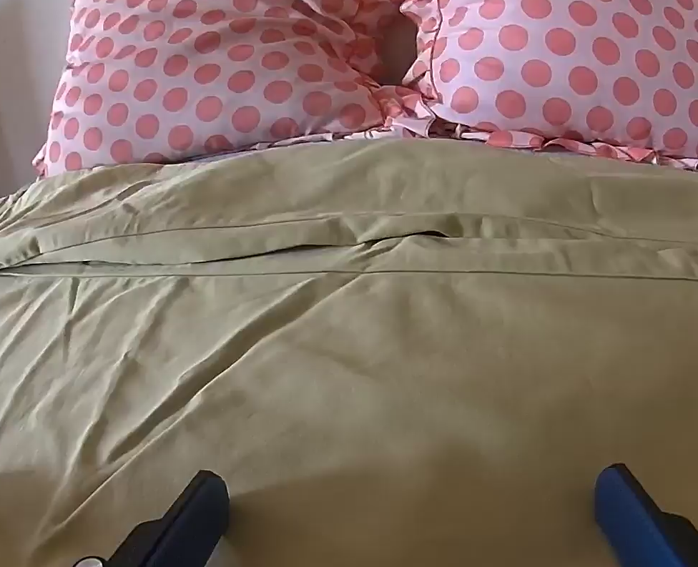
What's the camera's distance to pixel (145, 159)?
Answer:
43.5 cm
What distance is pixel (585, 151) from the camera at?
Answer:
38.3 cm
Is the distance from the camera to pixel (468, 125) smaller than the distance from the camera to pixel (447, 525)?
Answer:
No
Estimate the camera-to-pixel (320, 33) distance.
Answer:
45.0 cm
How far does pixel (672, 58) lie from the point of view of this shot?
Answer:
30.7 cm
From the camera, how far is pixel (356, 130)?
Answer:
44.3 cm
